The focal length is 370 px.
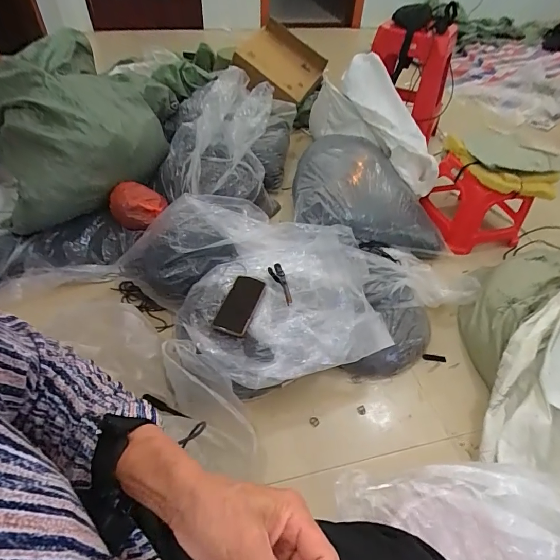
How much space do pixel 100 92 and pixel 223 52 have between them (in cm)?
91.6

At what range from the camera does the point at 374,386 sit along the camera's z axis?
94.0cm

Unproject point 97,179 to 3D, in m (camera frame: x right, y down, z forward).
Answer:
(-0.561, -0.308, 1.146)

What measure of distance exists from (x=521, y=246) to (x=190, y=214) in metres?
1.278

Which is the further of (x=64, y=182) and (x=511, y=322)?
(x=64, y=182)

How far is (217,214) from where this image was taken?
108.0 cm

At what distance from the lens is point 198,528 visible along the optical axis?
9.62 inches

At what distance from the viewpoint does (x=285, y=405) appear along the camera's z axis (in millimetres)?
893

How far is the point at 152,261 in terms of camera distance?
100.4 cm

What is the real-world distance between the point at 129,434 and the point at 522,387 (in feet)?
2.907

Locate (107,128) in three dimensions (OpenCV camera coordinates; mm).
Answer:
(-560, -490, 1210)

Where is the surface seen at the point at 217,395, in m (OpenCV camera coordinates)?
(-0.131, 0.243, 0.787)

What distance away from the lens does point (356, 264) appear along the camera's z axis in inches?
42.07

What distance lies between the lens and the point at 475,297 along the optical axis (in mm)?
1100

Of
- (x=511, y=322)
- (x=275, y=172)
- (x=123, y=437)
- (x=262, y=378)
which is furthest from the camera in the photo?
(x=275, y=172)

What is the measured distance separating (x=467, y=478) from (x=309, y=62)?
1.897 metres

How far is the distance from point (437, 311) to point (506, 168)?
50.3 cm

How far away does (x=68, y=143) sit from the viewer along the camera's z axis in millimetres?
1079

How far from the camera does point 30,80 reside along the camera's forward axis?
1.101 meters

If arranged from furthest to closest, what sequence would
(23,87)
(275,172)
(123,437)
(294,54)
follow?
(294,54), (275,172), (23,87), (123,437)

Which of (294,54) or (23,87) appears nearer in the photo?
(23,87)

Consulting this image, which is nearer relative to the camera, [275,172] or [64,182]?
[64,182]

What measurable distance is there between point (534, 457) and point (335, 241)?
2.258ft
